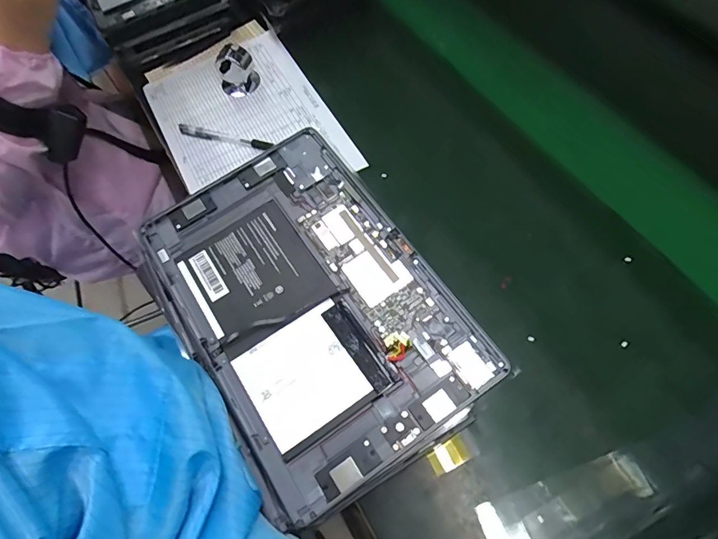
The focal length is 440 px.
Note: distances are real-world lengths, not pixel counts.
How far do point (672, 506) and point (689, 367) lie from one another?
12.2cm

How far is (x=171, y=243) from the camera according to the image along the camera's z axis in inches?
13.96

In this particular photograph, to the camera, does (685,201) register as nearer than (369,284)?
No

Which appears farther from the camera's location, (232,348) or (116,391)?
(232,348)

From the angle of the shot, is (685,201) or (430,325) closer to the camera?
(430,325)

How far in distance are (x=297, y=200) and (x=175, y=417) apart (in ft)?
0.616

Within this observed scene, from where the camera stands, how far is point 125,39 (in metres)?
0.606

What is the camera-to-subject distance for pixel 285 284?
329 millimetres

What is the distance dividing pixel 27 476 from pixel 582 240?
494mm

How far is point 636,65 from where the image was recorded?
0.639 m

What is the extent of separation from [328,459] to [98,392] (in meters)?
0.139

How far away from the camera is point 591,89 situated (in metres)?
0.652

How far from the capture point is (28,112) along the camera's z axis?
21.34 inches

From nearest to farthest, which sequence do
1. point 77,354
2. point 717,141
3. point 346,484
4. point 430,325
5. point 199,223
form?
point 77,354
point 346,484
point 430,325
point 199,223
point 717,141

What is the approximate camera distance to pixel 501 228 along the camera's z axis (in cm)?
50.4

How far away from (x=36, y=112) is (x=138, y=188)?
0.216 m

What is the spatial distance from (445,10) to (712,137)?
436 mm

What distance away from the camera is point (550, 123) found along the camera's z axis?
0.668 metres

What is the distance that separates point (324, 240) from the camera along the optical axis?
34.1cm

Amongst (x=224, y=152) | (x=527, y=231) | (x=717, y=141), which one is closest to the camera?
(x=527, y=231)

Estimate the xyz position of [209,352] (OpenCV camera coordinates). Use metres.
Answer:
(-0.107, 0.060, 0.316)

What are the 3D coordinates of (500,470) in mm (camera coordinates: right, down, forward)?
(124, 176, 386)

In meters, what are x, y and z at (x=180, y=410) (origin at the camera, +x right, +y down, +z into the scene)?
(-0.098, 0.077, 0.243)
